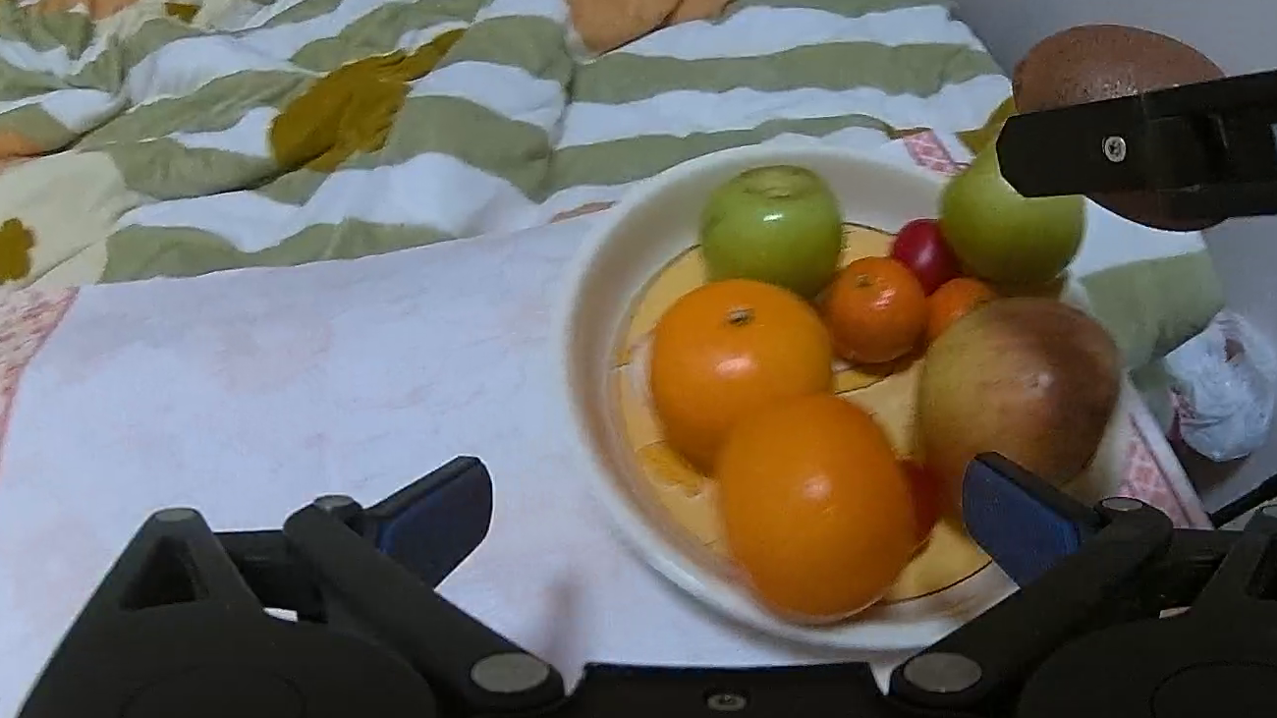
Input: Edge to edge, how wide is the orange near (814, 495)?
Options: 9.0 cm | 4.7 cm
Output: 4.7 cm
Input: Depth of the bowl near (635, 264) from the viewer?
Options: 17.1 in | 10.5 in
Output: 10.5 in
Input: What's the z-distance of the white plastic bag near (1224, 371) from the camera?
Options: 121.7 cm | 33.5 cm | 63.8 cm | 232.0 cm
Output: 63.8 cm
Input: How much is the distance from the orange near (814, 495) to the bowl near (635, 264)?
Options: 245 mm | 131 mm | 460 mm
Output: 131 mm
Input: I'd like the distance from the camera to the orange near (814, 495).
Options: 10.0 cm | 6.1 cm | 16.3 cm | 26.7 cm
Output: 16.3 cm
